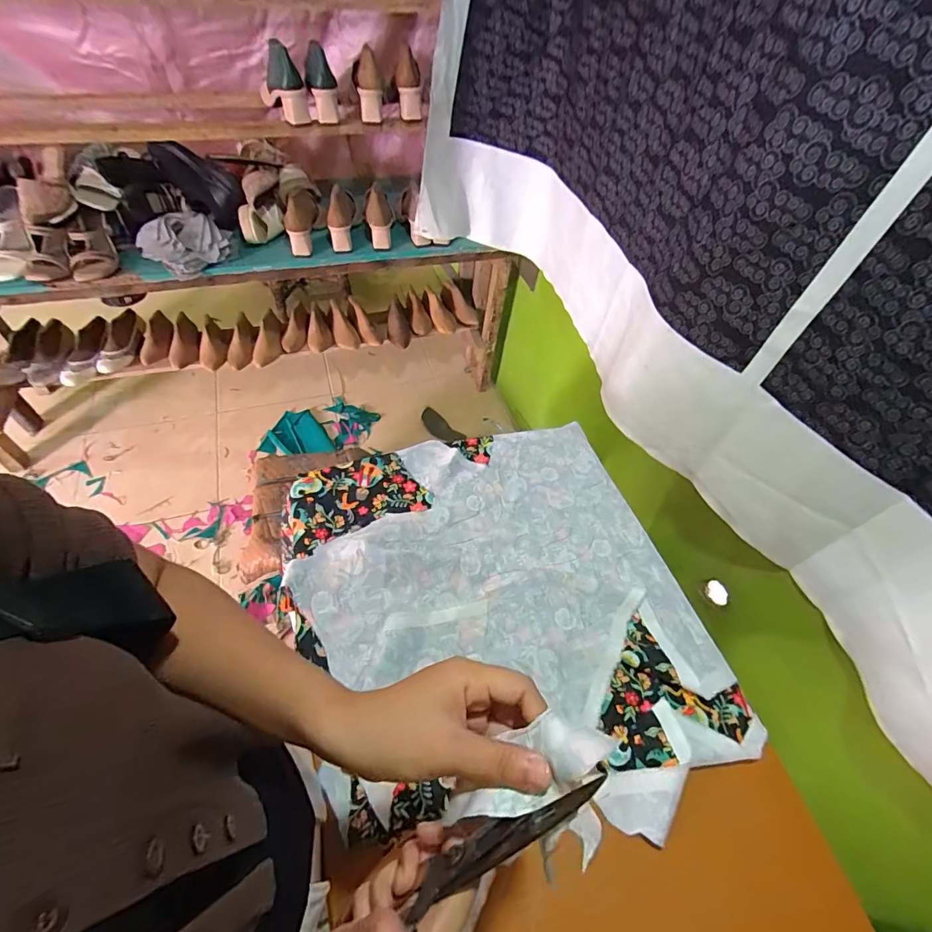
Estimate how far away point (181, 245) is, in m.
1.06
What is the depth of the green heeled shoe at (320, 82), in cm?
102.2
